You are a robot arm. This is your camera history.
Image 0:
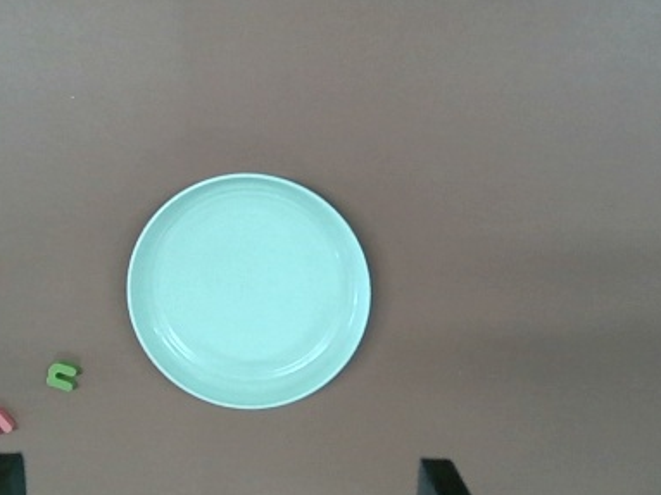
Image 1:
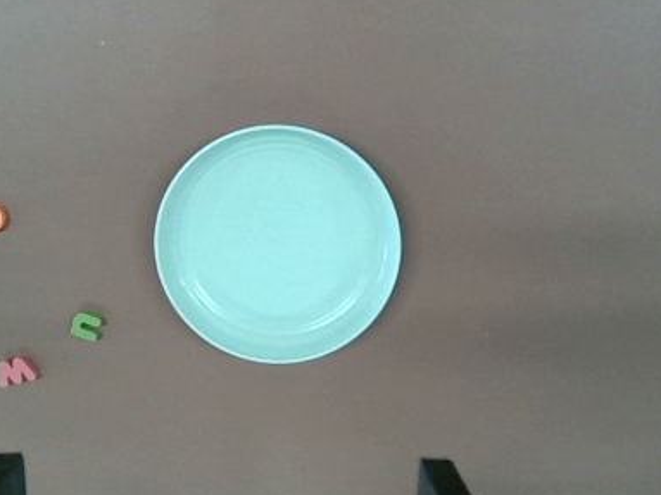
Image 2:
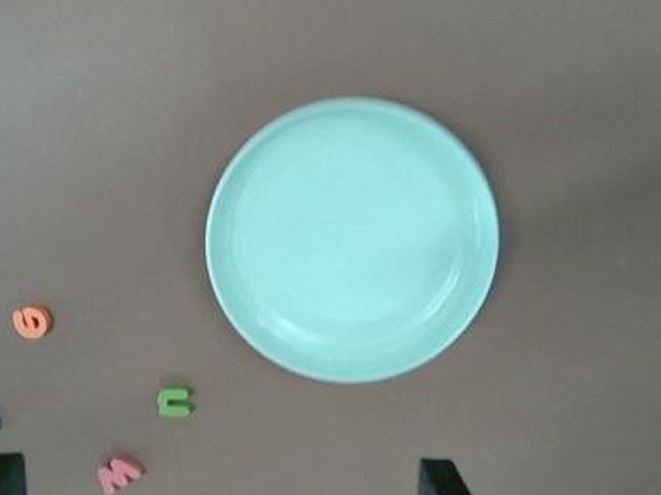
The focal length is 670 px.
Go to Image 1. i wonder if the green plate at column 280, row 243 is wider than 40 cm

No

